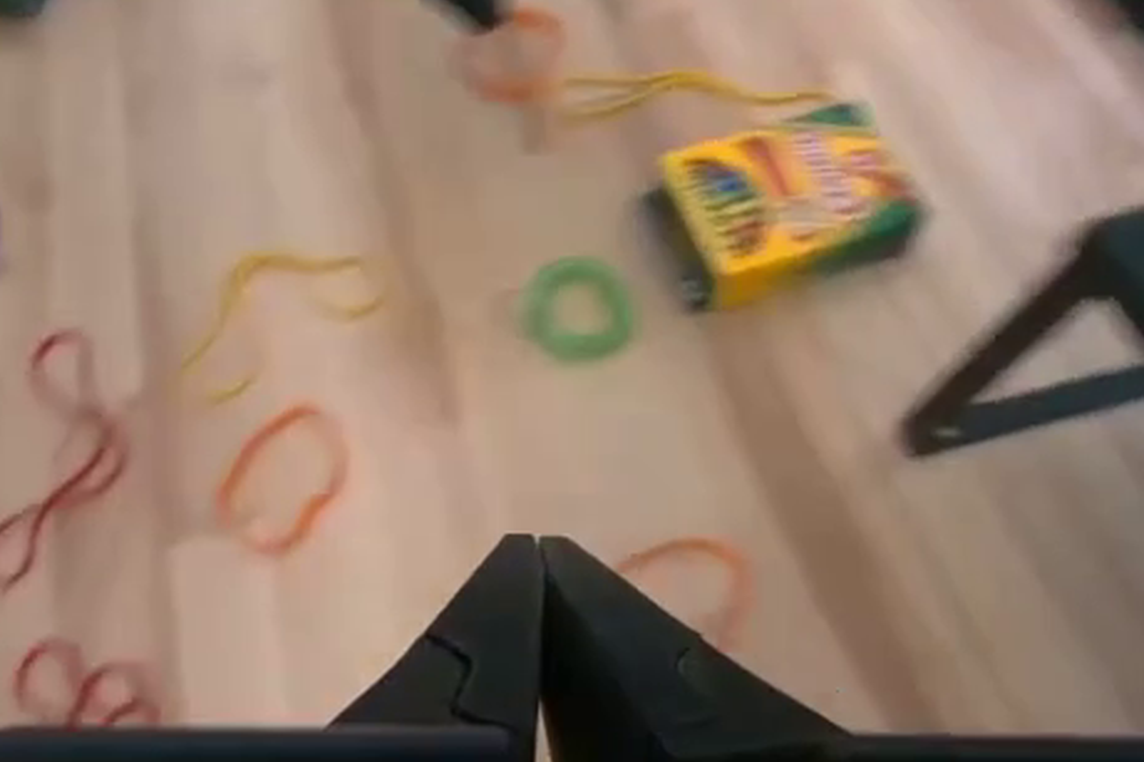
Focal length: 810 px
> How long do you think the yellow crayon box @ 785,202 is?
about 103 millimeters
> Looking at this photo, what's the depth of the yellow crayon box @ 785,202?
about 352 millimeters
